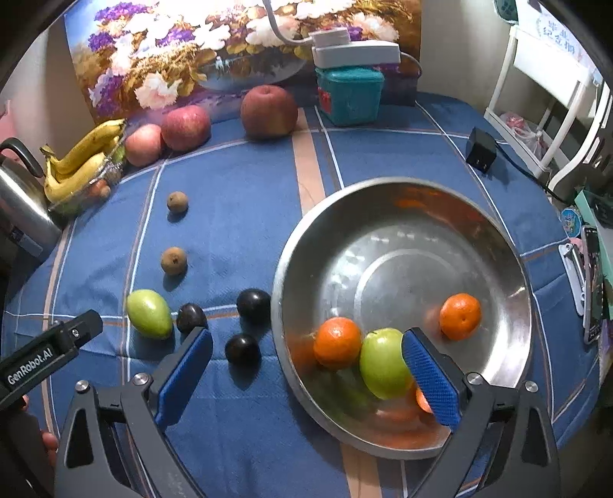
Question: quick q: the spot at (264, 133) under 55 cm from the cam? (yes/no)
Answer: Yes.

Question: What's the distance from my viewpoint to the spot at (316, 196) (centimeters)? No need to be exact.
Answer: 23

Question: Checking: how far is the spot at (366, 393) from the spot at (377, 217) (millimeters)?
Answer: 154

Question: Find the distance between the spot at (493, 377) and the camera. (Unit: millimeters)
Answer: 136

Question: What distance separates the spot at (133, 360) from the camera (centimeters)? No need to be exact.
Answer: 17

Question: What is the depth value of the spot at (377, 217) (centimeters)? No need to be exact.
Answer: 21

